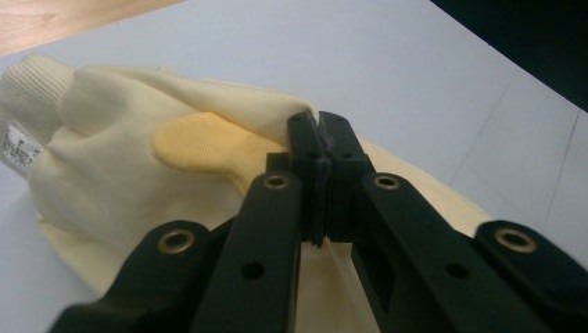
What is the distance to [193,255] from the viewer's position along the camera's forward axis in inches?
2.38

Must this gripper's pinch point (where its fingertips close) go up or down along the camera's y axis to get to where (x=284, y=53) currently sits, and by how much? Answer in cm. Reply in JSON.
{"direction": "up", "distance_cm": 10.7}

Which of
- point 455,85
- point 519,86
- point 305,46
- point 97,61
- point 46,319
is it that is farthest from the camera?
point 519,86

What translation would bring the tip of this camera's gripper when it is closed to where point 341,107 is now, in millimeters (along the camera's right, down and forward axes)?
(40, -51, 174)

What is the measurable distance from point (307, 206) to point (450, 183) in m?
0.224

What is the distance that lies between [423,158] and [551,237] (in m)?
0.137

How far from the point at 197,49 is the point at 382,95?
182 mm

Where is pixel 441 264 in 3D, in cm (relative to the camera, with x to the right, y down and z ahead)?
(2.7, 1.8, 5.5)

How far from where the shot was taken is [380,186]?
0.080m

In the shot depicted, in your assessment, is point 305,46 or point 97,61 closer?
point 97,61

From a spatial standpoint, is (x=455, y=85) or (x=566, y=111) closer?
(x=455, y=85)

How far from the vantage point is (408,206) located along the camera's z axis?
0.072 meters

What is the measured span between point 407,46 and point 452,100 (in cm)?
8.7

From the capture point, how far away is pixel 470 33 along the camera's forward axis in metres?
0.422

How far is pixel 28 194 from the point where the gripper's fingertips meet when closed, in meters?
0.171

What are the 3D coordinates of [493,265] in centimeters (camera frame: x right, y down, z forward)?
(4.0, 2.0, 6.0)

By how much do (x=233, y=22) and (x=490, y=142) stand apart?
293 millimetres

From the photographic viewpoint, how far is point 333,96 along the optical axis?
0.285m

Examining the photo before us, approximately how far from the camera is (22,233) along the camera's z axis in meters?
0.162

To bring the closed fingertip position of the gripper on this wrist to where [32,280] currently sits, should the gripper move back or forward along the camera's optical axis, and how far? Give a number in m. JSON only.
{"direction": "forward", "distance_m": 0.045}

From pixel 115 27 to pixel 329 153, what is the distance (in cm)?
25.0

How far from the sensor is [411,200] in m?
0.074

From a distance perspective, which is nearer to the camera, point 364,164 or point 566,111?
point 364,164

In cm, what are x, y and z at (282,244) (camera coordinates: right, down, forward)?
(-0.2, 1.6, 6.1)

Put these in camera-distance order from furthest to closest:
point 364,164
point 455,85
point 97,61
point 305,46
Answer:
point 455,85 → point 305,46 → point 97,61 → point 364,164

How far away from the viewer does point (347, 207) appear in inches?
3.61

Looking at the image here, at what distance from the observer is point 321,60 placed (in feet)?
1.004
